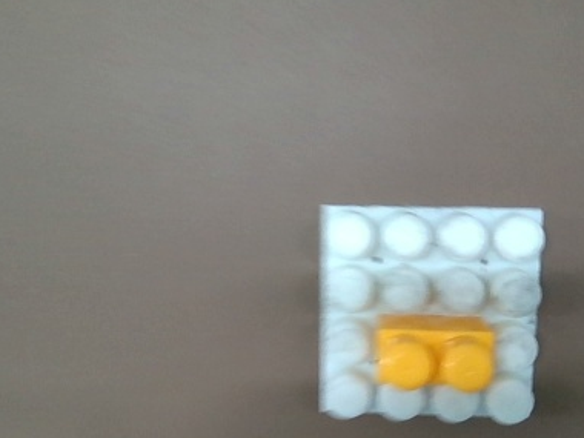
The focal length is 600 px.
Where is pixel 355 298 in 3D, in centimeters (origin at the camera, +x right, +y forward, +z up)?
(3.7, 34.2, -4.7)

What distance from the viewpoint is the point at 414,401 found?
0.342 metres

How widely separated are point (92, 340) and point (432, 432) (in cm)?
22.4

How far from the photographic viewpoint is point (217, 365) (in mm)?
375

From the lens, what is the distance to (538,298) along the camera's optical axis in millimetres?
328

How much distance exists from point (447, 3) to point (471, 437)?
0.854ft

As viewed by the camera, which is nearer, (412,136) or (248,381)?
(412,136)

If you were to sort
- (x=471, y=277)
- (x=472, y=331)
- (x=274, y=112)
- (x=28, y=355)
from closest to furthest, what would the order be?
1. (x=472, y=331)
2. (x=471, y=277)
3. (x=274, y=112)
4. (x=28, y=355)

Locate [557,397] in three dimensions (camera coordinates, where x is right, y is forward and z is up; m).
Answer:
(0.163, 0.348, -0.109)

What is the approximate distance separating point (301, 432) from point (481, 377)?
0.129 meters

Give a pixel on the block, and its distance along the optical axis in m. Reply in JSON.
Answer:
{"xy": [435, 355], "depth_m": 0.310}

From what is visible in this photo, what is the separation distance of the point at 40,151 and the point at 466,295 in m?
0.271

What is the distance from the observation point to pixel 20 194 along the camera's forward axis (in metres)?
0.384

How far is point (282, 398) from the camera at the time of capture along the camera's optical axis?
371 mm

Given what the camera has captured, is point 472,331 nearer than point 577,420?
Yes

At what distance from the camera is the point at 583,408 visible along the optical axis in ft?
1.135

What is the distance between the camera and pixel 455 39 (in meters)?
0.342

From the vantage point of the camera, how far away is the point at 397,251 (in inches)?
13.43
